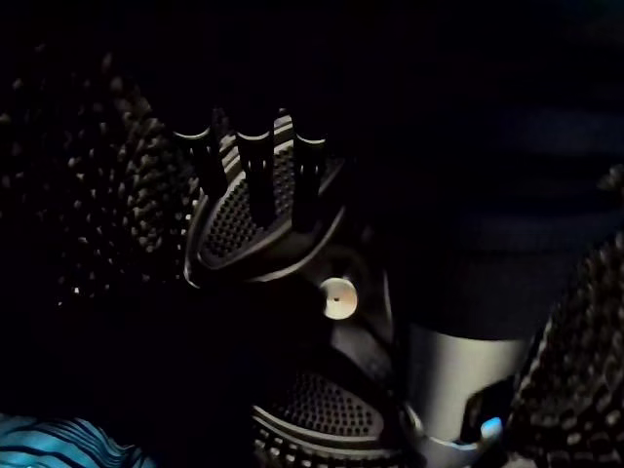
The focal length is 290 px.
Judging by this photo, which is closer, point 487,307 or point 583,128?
point 583,128

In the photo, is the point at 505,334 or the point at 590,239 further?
the point at 505,334

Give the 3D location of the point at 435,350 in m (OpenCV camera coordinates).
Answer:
(0.044, 0.041, 0.114)

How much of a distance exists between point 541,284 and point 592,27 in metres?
0.065

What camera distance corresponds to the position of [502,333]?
0.318 feet

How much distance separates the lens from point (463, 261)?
9.4 cm

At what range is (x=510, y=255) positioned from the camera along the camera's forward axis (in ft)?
0.273

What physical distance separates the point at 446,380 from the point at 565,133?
0.326 ft

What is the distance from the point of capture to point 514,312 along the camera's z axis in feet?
0.307

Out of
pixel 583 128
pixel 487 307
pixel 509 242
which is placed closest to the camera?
pixel 583 128

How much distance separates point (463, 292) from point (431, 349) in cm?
3.0

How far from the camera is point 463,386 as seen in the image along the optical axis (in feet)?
0.362

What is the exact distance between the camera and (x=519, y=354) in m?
0.110

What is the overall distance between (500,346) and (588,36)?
3.60 inches

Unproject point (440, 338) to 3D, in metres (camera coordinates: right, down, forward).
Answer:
(0.046, 0.036, 0.112)

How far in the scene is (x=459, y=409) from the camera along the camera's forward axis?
115 millimetres

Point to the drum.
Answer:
[108,195]

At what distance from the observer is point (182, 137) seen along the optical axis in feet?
0.331
